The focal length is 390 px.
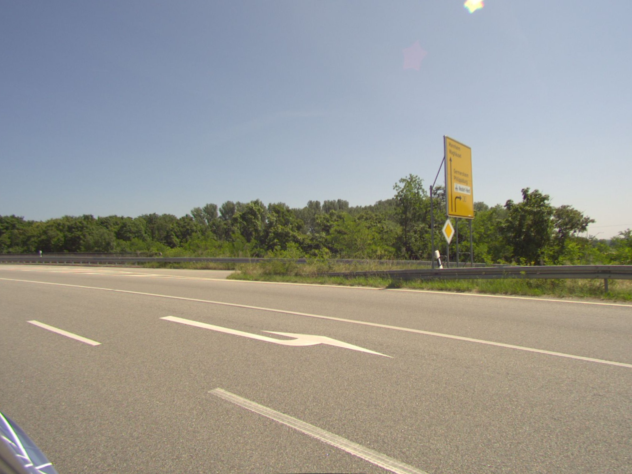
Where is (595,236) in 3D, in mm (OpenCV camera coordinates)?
(15562, -19, 21605)

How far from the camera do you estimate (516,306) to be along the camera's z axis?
25.6ft

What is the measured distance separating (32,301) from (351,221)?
1858 cm

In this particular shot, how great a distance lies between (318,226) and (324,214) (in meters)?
1.06

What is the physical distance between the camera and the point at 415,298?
930 cm

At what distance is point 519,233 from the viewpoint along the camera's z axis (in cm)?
2148

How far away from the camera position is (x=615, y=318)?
20.9ft

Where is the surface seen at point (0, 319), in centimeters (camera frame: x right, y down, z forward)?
(-621, 158, 789)

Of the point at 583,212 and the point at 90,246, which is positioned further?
the point at 90,246

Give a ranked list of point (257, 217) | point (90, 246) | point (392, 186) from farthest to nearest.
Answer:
point (90, 246) → point (257, 217) → point (392, 186)

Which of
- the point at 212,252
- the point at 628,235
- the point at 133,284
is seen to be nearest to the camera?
the point at 133,284

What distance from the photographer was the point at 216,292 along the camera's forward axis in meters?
11.5

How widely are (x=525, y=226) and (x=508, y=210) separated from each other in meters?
1.46

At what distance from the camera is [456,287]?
10286 millimetres

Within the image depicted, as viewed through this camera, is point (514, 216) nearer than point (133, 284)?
No

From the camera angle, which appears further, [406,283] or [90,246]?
[90,246]

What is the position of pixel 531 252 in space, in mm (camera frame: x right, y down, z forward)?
(11738, 844, 21181)

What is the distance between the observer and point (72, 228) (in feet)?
257

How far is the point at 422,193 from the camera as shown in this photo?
2616 cm

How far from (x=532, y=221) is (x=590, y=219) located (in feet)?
10.7

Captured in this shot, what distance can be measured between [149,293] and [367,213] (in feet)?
131

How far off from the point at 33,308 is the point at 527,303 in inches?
429

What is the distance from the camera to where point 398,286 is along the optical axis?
37.0 ft
